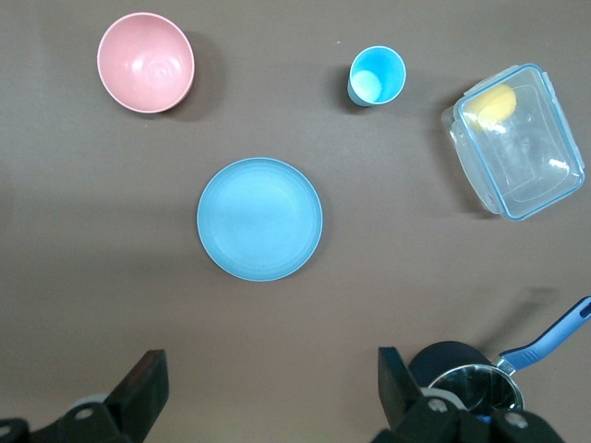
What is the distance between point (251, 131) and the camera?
56.8cm

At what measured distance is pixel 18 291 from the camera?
600 mm

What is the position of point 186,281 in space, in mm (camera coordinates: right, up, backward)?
(-189, -100, -605)

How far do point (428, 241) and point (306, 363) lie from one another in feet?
0.991

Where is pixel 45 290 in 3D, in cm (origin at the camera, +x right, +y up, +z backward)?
(-42.8, -11.4, -60.1)

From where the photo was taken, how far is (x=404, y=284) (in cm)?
61.3

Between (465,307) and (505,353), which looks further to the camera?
(465,307)

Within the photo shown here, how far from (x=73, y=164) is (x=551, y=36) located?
2.564 ft

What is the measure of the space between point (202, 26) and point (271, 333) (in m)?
0.510

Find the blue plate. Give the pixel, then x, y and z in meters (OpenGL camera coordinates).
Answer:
(259,219), at (-0.062, 0.006, -0.589)

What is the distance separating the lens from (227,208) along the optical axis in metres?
0.584

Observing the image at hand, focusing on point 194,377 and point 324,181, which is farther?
point 194,377

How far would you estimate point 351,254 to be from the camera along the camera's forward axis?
60.3cm

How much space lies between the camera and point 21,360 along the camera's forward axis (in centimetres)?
62.0

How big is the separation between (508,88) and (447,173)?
0.148 m

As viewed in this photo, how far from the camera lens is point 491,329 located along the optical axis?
630 mm

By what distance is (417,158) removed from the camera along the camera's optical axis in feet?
1.901

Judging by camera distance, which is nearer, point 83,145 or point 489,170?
point 489,170
